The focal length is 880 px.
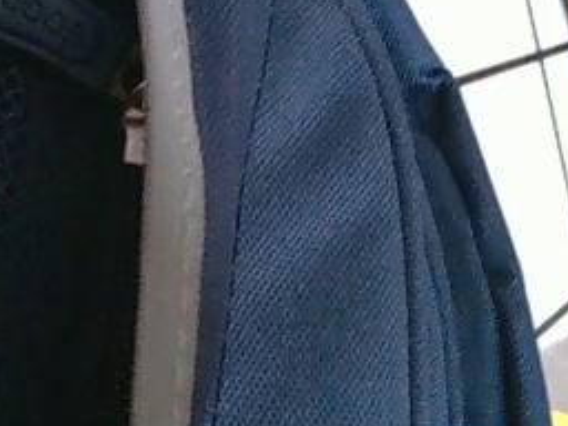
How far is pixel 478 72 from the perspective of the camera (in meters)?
0.336

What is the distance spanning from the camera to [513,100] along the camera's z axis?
0.356 meters

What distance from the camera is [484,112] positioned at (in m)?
0.336

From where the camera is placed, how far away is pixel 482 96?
33.5 centimetres

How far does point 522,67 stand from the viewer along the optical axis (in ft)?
1.194

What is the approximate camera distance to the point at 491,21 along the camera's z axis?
1.141 feet

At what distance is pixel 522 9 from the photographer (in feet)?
1.213
